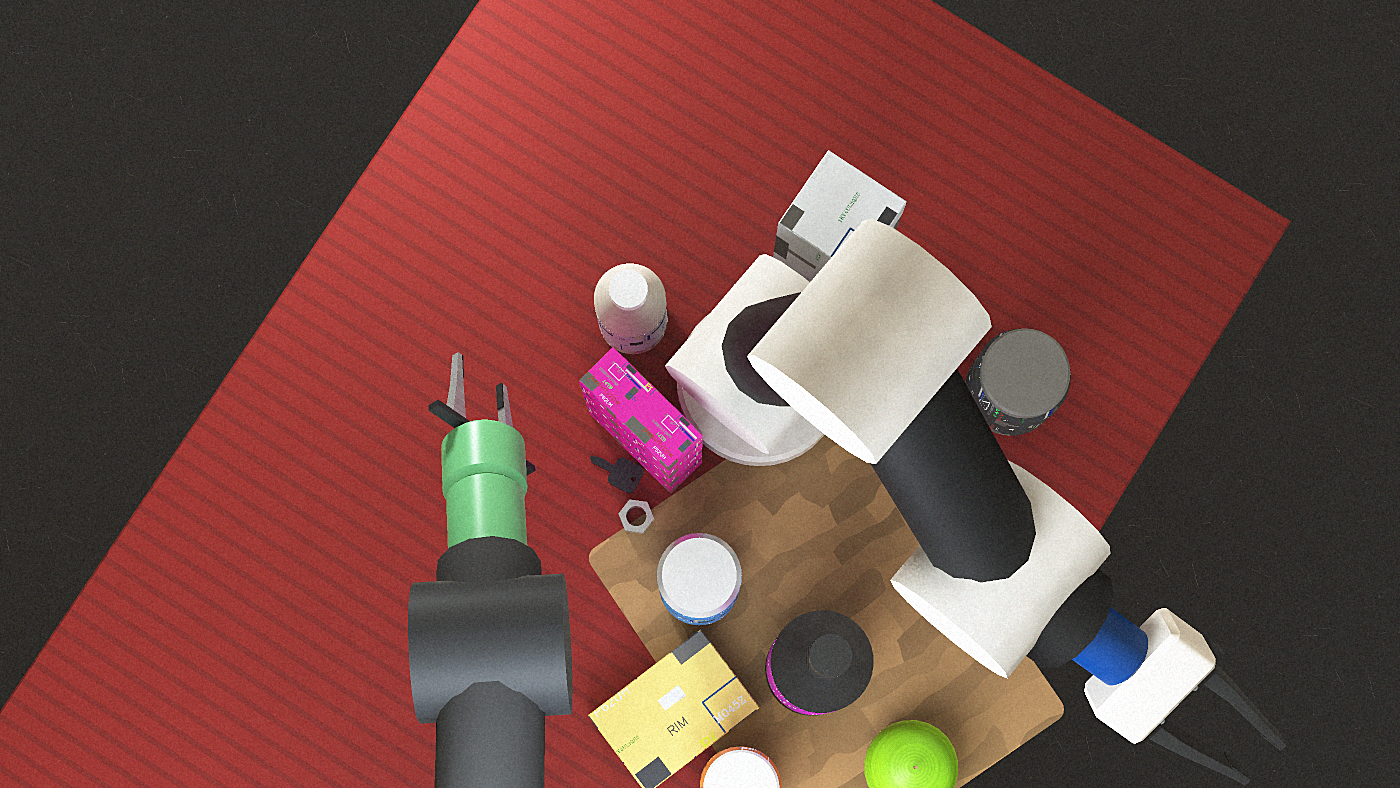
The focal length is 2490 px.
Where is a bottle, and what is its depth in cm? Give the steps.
Pixel: (631, 308)
Opposite edges: (595, 308), (666, 308)
Apparent size = 666 - 595 = 71 px
Physical size: about 5.6 cm
Distance = focal length * physical size / apparent size = 2490 * 5.6 / 71 = 196.4 cm
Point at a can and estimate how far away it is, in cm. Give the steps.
Pixel: (699, 578)
Opposite edges: (699, 533), (699, 624)
Apparent size = 624 - 533 = 91 px
Physical size: about 7.0 cm
Distance = focal length * physical size / apparent size = 2490 * 7.0 / 91 = 191.5 cm
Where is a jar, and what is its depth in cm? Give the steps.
Pixel: (1019, 380)
Opposite edges: (997, 335), (1044, 421)
Apparent size = sqrt((1044 - 997)^2 + (421 - 335)^2) = 98 px
Physical size: about 7.7 cm
Distance = focal length * physical size / apparent size = 2490 * 7.7 / 98 = 195.6 cm
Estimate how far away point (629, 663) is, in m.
2.043
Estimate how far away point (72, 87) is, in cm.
295.2
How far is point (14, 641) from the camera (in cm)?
286.0
